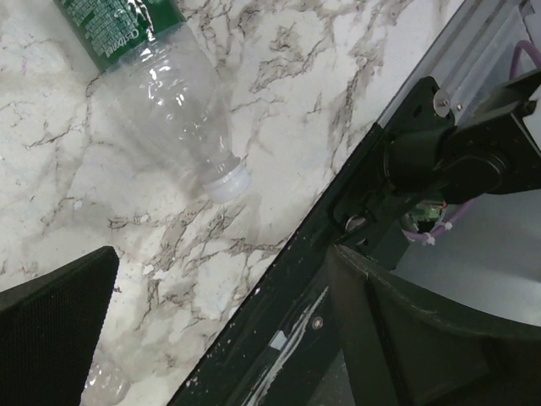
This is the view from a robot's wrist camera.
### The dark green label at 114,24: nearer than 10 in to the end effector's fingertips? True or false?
true

